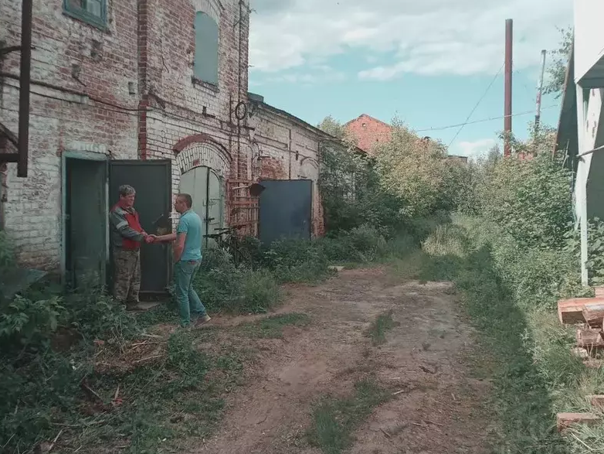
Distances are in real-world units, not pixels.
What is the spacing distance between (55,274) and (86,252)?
883 mm

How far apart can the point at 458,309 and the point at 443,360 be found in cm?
251

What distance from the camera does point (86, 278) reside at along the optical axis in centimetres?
632

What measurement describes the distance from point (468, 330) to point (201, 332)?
11.1 feet

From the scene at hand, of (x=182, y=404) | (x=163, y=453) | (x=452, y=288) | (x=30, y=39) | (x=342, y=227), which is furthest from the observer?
(x=342, y=227)

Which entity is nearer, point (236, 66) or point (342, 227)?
point (236, 66)

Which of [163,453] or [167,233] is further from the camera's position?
[167,233]

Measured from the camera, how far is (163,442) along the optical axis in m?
3.83

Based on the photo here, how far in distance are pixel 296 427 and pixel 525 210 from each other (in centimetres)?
655

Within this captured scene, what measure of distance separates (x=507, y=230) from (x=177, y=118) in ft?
21.5

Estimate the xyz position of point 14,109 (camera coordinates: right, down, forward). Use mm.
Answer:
(-3221, -1316, 5880)

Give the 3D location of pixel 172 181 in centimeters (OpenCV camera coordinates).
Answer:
(-211, -75, 861)

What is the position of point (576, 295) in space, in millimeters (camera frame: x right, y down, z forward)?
(3373, 841, 6541)

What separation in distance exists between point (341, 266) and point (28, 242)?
7649mm

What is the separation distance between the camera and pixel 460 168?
29.4m

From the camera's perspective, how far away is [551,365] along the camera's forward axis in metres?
4.77

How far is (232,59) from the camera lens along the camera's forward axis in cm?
1104

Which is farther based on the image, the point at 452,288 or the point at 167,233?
the point at 452,288

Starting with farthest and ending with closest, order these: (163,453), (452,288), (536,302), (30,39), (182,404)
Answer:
1. (452,288)
2. (536,302)
3. (30,39)
4. (182,404)
5. (163,453)

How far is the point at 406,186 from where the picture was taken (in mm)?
18031

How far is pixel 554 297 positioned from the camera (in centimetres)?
677

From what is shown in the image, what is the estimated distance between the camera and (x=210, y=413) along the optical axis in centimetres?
432

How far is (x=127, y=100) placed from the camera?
7859mm
